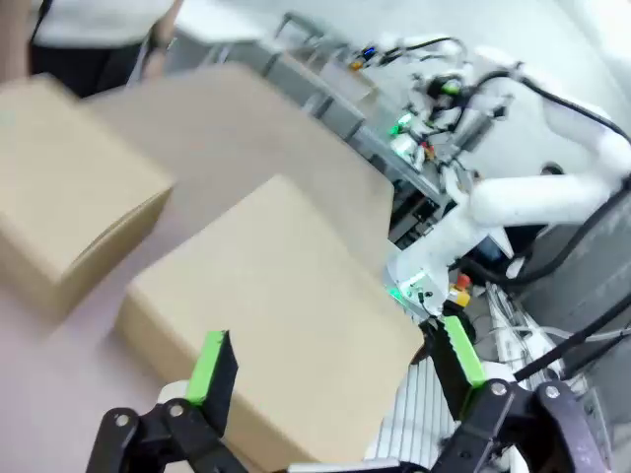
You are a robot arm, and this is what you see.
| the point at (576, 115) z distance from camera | 0.63 m |
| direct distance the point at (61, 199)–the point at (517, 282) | 0.77 m |
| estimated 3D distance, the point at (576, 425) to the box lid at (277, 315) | 0.29 m |
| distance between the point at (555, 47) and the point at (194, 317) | 3.51 m |
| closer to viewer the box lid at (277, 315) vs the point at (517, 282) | the box lid at (277, 315) |
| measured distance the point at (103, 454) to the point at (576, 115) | 0.93 m |
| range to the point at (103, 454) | 0.07 m |
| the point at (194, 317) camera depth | 0.27 m |
